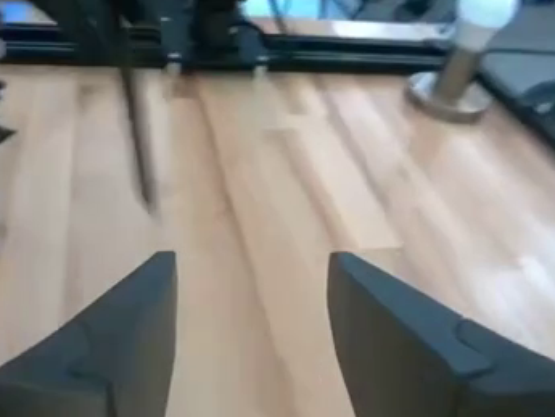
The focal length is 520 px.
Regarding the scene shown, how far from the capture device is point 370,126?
60.1 cm

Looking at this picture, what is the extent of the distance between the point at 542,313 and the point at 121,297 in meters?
0.425

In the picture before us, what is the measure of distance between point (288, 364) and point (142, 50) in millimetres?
418

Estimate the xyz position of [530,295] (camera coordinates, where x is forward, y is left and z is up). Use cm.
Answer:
(44.4, -19.7, -6.8)

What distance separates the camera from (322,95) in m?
0.634

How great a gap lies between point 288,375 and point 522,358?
0.286 m

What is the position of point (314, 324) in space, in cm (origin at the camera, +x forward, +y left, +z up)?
(37.6, -2.4, -8.1)

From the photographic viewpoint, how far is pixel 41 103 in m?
0.512

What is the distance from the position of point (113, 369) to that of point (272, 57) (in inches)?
24.61

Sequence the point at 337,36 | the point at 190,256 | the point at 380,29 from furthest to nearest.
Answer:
the point at 380,29 > the point at 337,36 > the point at 190,256

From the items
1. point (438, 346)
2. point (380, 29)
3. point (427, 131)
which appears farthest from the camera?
point (380, 29)

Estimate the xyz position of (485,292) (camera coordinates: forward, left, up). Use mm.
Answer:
(437, -160, -65)

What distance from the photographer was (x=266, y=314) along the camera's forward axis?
37.3 centimetres

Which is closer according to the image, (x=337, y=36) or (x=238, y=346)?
(x=238, y=346)

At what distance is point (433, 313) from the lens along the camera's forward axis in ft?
0.270

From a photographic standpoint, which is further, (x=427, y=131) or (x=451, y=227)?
(x=427, y=131)

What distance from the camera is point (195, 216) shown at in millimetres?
432

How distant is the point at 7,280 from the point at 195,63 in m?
0.360

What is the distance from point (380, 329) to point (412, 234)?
1.308 ft

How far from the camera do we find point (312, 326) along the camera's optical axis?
375 millimetres

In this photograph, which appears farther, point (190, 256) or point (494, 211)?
point (494, 211)

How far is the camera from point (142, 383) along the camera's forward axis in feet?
0.228

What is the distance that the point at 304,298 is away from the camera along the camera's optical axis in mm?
392
